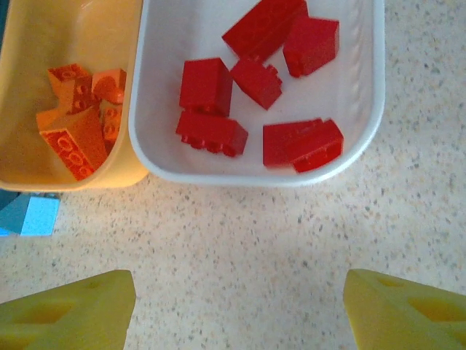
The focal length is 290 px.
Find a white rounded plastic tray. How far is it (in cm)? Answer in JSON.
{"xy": [164, 44], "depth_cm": 23.0}
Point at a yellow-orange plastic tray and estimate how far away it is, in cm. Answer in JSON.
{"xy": [29, 29], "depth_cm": 29.0}
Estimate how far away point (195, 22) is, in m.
0.266
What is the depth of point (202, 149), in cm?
24.8
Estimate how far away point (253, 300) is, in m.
0.216
